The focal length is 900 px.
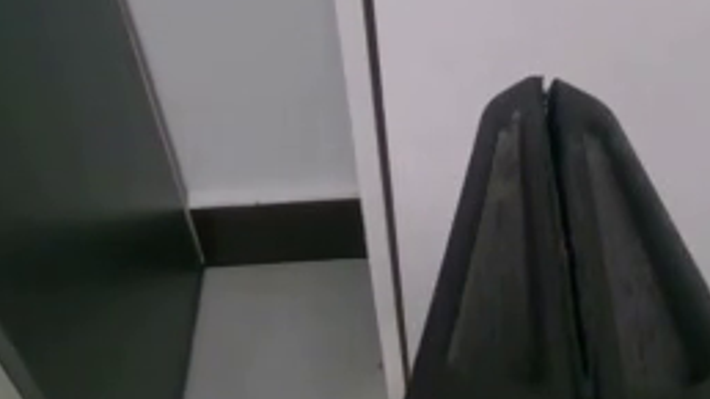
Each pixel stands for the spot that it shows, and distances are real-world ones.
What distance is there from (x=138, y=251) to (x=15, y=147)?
17.2cm

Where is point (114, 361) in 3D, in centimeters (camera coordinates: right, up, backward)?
(-13.7, -9.3, -55.0)

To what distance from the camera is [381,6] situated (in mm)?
292

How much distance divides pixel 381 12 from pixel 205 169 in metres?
0.418

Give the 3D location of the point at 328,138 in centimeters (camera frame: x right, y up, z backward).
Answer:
(-1.7, 4.5, -66.5)

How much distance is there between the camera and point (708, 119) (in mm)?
324

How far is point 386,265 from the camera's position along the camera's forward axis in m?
0.385

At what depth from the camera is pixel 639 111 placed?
322 millimetres

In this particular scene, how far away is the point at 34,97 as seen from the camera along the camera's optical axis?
0.462m

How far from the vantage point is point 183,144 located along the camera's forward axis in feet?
2.216

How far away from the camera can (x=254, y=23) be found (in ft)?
1.963

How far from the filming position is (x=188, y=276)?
71.1cm

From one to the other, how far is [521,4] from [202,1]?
341 mm

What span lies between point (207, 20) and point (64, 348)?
22.8cm

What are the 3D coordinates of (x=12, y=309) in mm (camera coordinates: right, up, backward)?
(-151, -49, -431)

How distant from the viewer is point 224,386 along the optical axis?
683 millimetres

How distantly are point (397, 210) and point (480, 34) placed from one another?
92mm

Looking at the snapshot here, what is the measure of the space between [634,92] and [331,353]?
1.382 feet
